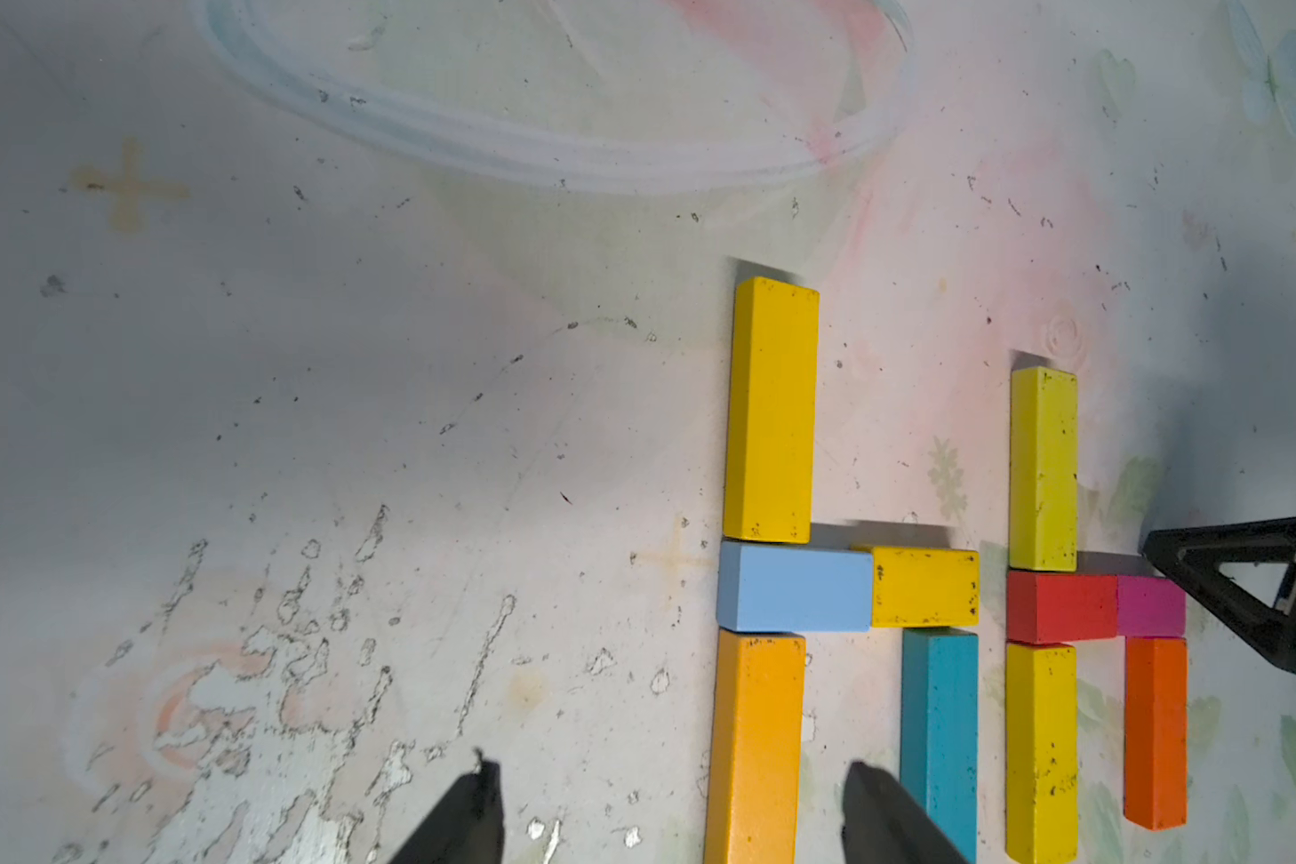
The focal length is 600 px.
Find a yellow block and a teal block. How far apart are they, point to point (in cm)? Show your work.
Yellow block: at (776, 312), depth ~ 21.9 cm
Teal block: at (942, 653), depth ~ 24.6 cm
Gap across the image ~ 14.5 cm
Depth gap = 24.6 - 21.9 = 2.7 cm
Straight-line distance = sqrt(gap across the image**2 + depth gap**2) = sqrt(14.5**2 + 2.7**2) = 14.7 cm
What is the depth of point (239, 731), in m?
0.161
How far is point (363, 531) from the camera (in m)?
0.175
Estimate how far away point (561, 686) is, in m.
0.196
